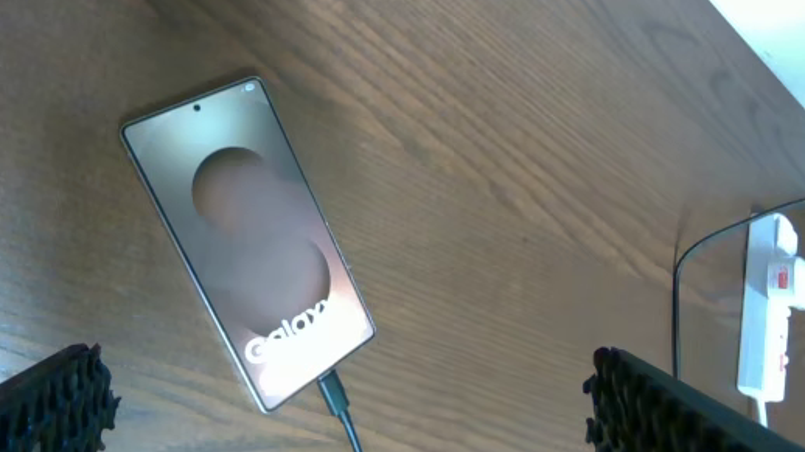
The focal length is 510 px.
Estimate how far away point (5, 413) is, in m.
0.071
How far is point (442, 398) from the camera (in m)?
0.332
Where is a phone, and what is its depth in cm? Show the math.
Location: (210, 149)
Endpoints: (188, 100), (316, 378)
Size in pixels = sqrt((316 - 188)^2 + (378 - 100)^2) = 306 px
True size ≈ 16.2 cm
Depth = focal length * true size / size in pixels = 510 * 16.2 / 306 = 27.0 cm
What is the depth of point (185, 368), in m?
0.250
